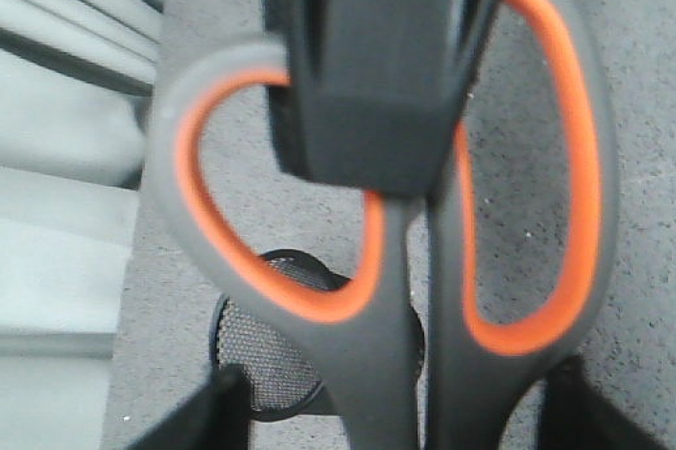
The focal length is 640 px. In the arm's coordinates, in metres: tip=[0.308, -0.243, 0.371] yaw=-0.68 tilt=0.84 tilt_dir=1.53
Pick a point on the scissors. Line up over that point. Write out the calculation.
Scissors: at (410, 335)
Going straight down, the gripper lands at: (395, 412)
Offset right in the image ~ 0.005 m
Offset up in the image ~ 0.013 m
Image right, in the arm's axes = (cos(yaw), sin(yaw)) = (cos(-0.68), sin(-0.68)) = (0.778, -0.629)
Image up, in the arm's axes = (-sin(yaw), cos(yaw)) = (0.629, 0.778)
Move = offset right * image right + offset up * image up = 0.005 * (0.778, -0.629) + 0.013 * (0.629, 0.778) = (0.012, 0.007) m
Target = tip + move = (0.308, -0.243) + (0.012, 0.007) = (0.320, -0.236) m
Distance to move = sqrt(0.012**2 + 0.007**2) = 0.014 m
Lined up before moving (within 0.02 m)? 0.014 < 0.02, so yes
